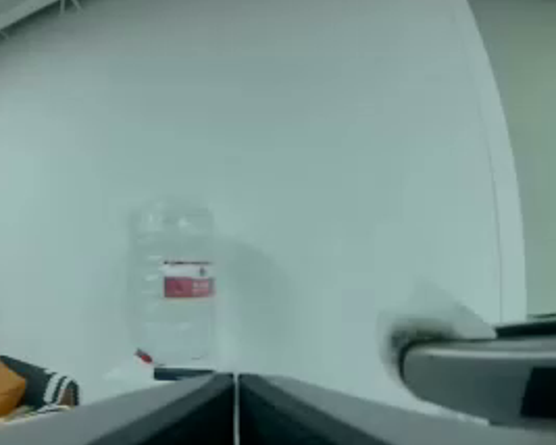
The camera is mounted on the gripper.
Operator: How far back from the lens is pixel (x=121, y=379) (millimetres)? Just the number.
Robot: 714
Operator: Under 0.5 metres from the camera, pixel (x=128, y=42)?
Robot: no
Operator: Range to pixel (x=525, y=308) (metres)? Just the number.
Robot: 0.882
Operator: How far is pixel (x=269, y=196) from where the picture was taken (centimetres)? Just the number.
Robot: 107.5
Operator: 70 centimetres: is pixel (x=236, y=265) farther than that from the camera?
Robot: yes
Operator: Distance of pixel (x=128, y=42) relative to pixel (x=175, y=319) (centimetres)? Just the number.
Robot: 135.7
